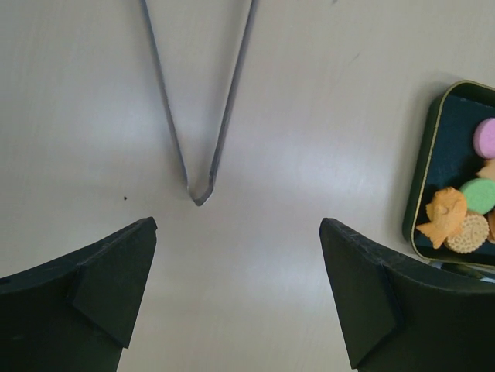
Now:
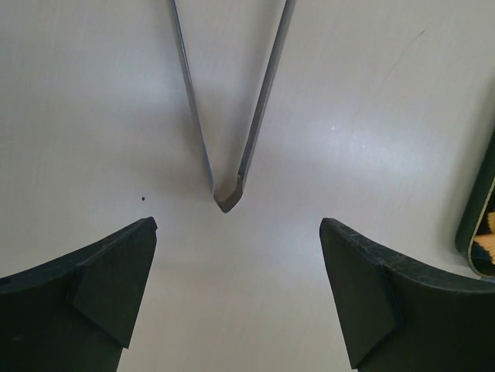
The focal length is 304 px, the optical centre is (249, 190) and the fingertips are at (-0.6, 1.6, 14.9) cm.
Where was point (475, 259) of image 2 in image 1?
[419, 246]
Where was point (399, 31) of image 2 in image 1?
[338, 57]
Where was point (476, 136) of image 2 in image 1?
[409, 138]
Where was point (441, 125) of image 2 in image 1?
[379, 131]
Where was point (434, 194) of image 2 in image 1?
[379, 191]
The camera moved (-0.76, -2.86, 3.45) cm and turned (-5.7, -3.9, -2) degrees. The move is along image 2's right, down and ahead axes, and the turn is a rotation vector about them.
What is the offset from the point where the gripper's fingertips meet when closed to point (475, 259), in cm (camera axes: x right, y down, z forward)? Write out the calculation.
Same point in image 1: (419, 246)
Lens distortion: small
Corrected for the turn = (419, 246) rotated by (5.7, 3.9, 2) degrees = (443, 223)
Shift in y = 223 - 259 = -36 px
Pixels from centre = 223 - 190 = 33 px
Depth = (focal length * move down - pixels from centre * move ahead) / shift = (304 * (-2.86) - 33 * 3.45) / (-36) = (-869.44 - 113.85) / (-36) = -983.29 / (-36) = 27.3 cm
Right of the camera: about 20.6 cm
Down from the camera: about 6.3 cm
Offset = (right, down, depth) - fingertips = (20.6, 6.3, 27.3) - (-0.6, 1.6, 14.9) = (21.2, 4.7, 12.4) cm
Is that point where the fingertips would close? no
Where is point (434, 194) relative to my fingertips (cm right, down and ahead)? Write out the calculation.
Same point in image 1: (379, 191)
Lens distortion: small
Corrected for the turn = (379, 191) rotated by (5.7, 3.9, 2) degrees = (405, 165)
Shift in x = 405 - 434 = -29 px
Pixels from centre = 405 - 249 = 156 px
Depth = (focal length * move right - pixels from centre * move ahead) / shift = (304 * (-0.76) - 156 * 3.45) / (-29) = (-231.04 - 538.2) / (-29) = -769.24 / (-29) = 26.5 cm
Right of the camera: about 16.3 cm
Down from the camera: about 0.4 cm
Offset = (right, down, depth) - fingertips = (16.3, 0.4, 26.5) - (-0.6, 1.6, 14.9) = (16.9, -1.2, 11.6) cm
Is that point where the fingertips would close? no
